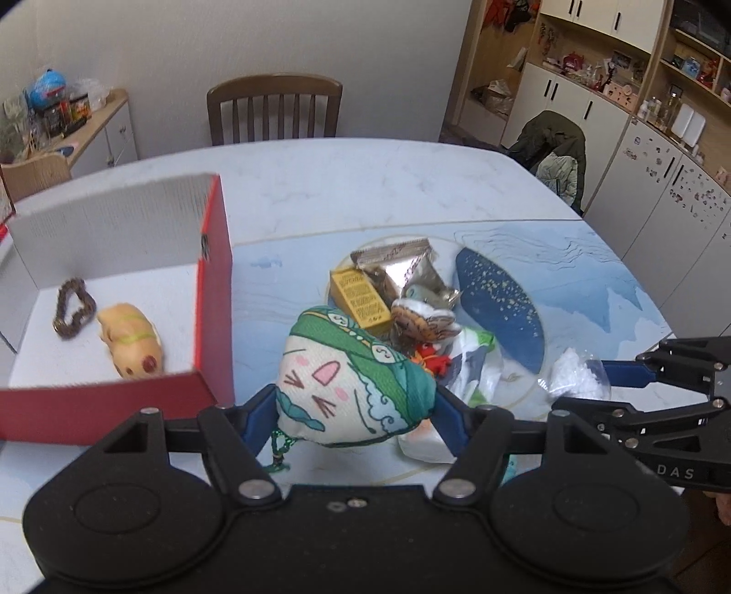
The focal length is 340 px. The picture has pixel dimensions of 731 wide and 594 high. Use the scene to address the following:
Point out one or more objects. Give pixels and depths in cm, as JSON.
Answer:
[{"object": "white marble-patterned table", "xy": [365, 183], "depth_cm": 48.9}, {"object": "pale blue printed mat", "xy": [595, 282], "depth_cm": 42.1}, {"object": "yellow rectangular box", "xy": [361, 296], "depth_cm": 29.7}]

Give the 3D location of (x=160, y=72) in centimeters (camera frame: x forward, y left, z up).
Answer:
(76.7, 64.9, 78.2)

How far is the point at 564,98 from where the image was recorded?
5.383ft

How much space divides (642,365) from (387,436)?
0.602ft

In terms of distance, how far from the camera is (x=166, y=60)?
0.742 m

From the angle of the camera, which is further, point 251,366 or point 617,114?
point 617,114

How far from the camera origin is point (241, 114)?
941 millimetres

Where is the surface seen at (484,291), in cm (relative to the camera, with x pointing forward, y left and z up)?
(36.9, -14.2, 2.3)

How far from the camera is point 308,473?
223 mm

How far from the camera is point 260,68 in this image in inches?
35.49

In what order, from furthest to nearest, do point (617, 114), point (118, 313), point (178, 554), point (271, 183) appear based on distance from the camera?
point (617, 114) > point (271, 183) > point (118, 313) > point (178, 554)

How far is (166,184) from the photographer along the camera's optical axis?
10.26 inches

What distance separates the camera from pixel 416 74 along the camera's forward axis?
108.8 centimetres

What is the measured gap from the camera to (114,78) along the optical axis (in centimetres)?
69.5

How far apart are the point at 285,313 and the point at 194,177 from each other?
0.505ft

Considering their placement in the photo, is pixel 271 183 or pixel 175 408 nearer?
pixel 175 408

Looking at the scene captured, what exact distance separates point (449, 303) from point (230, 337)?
0.206 m

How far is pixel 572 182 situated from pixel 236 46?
139.9cm
